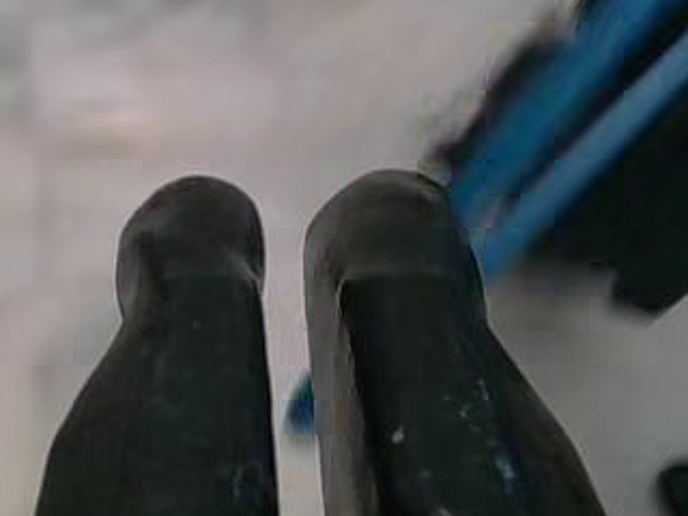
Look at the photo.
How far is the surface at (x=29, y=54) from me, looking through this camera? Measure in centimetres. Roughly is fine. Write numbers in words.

Ninety-six centimetres

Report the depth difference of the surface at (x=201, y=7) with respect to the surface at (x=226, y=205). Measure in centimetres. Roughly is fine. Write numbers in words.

Eighty-eight centimetres

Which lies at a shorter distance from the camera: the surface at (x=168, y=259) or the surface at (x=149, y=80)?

The surface at (x=168, y=259)

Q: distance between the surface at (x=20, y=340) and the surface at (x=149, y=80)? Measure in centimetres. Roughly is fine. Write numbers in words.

Thirty-two centimetres

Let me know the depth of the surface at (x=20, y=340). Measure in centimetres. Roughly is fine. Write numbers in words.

Eighty-four centimetres

